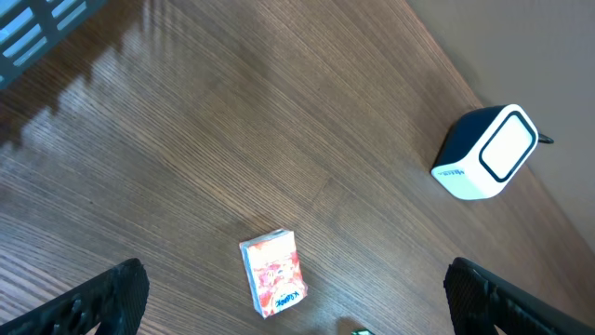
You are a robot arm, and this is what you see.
(1) Tell me how wide the red packet @ (270, 252) is. Tell me briefly.
Solution: About 2 in.
(2) What does the red packet @ (270, 252) measure lengthwise? Tell me briefly.
Solution: My estimate is 3 in.
(3) Report the depth value at the red packet @ (270, 252). Tell me briefly.
Solution: It's 12 in away.
